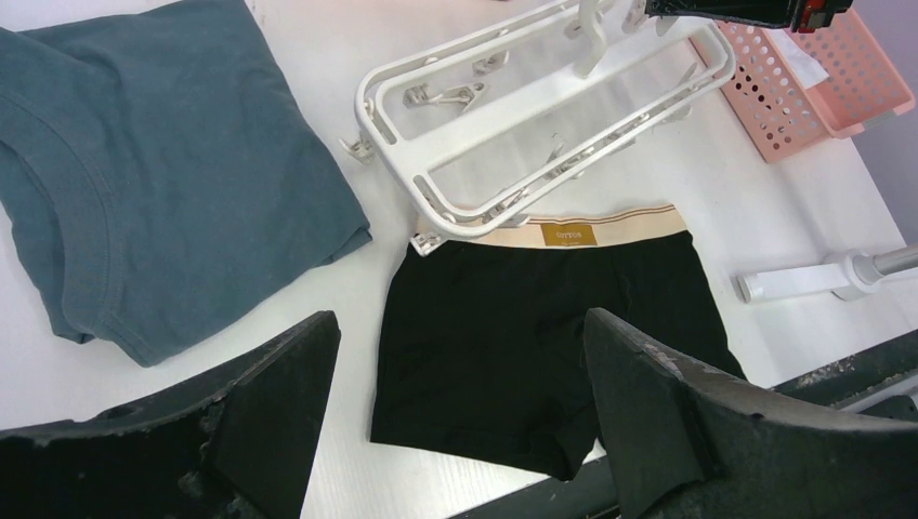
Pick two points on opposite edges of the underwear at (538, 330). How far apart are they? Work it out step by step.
True span: about 21.0 cm
Opposite edges: (515, 229), (573, 477)
Apparent span = sqrt((573 - 515)^2 + (477 - 229)^2) = 255 px
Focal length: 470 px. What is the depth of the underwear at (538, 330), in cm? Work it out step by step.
Distance from the camera = focal length * true span / apparent span = 470 * 21.0 / 255 = 38.7 cm
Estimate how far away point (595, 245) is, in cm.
44.9
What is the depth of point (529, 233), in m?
0.433
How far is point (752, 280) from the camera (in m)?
0.490
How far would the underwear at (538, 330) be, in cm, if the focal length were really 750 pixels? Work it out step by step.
Distance from the camera = focal length * true span / apparent span = 750 * 21.0 / 255 = 61.8 cm
